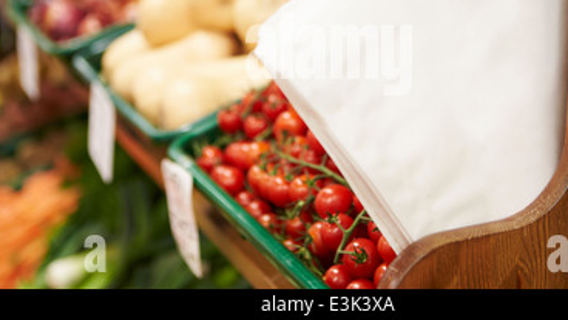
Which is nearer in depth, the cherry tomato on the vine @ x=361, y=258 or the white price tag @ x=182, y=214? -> cherry tomato on the vine
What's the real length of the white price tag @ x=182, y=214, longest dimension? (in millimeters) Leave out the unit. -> 137
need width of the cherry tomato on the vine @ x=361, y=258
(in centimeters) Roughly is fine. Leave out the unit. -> 3
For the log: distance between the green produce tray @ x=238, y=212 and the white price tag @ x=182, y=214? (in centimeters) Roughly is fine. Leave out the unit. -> 10
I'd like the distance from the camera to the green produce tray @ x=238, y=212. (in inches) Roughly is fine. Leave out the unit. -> 45
